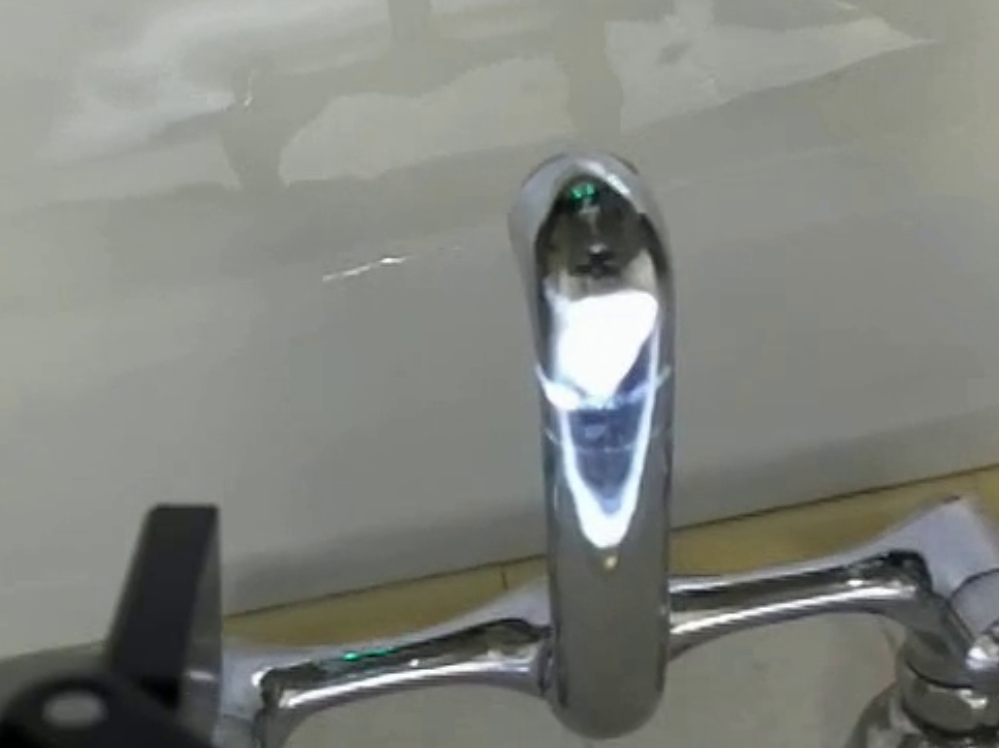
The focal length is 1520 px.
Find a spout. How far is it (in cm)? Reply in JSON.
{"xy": [594, 257], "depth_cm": 30.2}
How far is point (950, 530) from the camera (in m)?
0.398
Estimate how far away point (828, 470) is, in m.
0.568
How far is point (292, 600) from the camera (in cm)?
57.6
